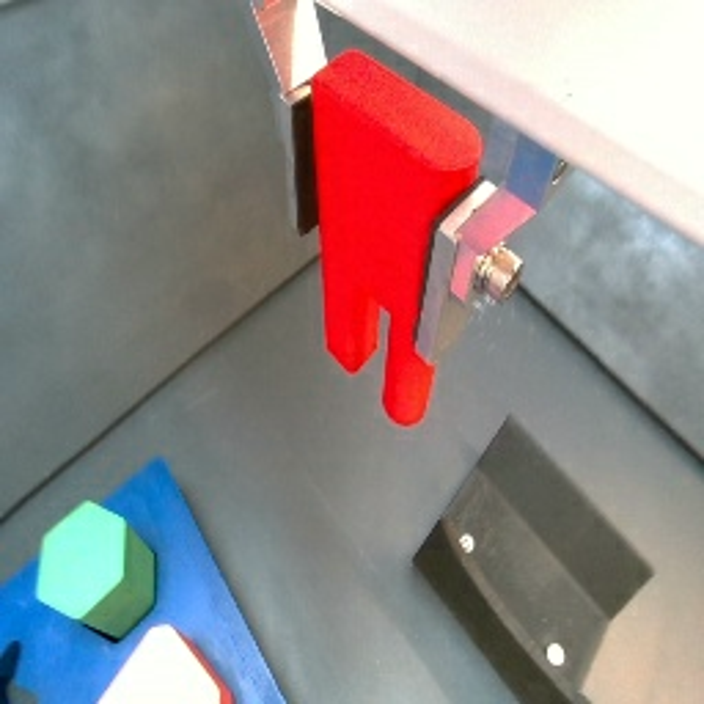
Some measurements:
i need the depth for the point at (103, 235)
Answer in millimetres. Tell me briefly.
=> The range from the camera to the point at (103, 235) is 312 mm.
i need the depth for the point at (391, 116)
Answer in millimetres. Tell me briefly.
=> The range from the camera to the point at (391, 116) is 120 mm.
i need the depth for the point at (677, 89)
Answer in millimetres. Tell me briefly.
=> The range from the camera to the point at (677, 89) is 62 mm.
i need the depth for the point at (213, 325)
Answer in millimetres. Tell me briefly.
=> The range from the camera to the point at (213, 325) is 366 mm.
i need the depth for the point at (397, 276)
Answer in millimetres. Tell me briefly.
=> The range from the camera to the point at (397, 276) is 142 mm.
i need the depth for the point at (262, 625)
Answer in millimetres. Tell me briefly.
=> The range from the camera to the point at (262, 625) is 287 mm.
